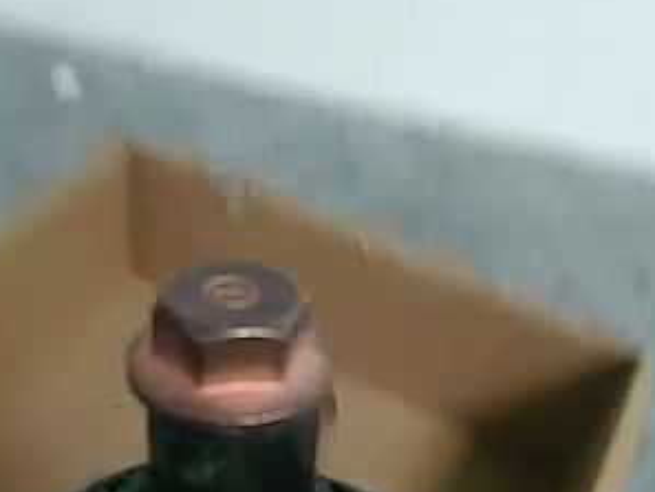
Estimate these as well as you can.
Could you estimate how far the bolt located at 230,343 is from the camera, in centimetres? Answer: 9.1 centimetres.
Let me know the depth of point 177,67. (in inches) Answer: 16.3 inches.
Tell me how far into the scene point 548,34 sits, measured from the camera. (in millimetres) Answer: 374 millimetres.
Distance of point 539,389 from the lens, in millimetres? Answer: 254 millimetres.
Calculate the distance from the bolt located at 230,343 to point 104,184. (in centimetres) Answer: 18.4 centimetres.
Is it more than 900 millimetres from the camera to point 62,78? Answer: Nope.
